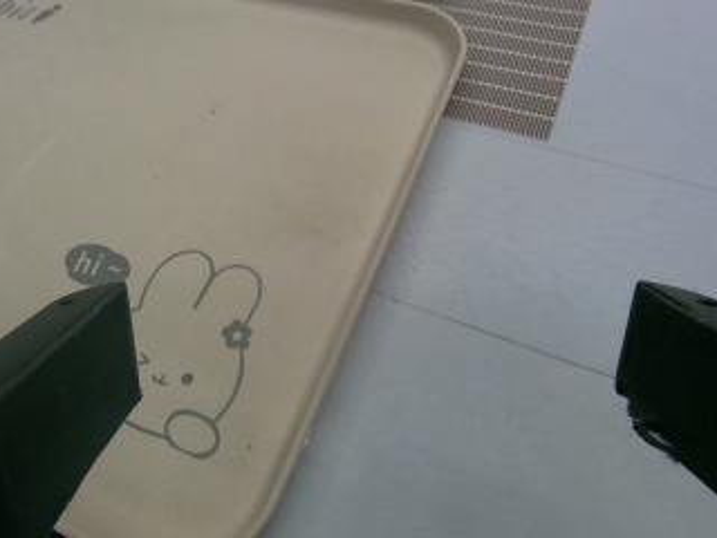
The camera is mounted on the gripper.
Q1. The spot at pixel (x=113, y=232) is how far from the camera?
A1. 20.8 cm.

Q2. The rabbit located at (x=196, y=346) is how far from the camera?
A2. 18.2 cm.

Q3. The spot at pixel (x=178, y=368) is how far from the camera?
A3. 17.8 cm.

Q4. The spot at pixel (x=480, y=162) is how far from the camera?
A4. 21.7 cm.

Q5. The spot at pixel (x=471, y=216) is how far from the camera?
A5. 20.4 cm.

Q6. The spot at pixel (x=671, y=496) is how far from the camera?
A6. 15.5 cm.

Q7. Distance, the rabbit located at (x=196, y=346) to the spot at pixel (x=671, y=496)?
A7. 16.6 cm.

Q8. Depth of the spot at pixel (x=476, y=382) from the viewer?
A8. 17.3 cm.

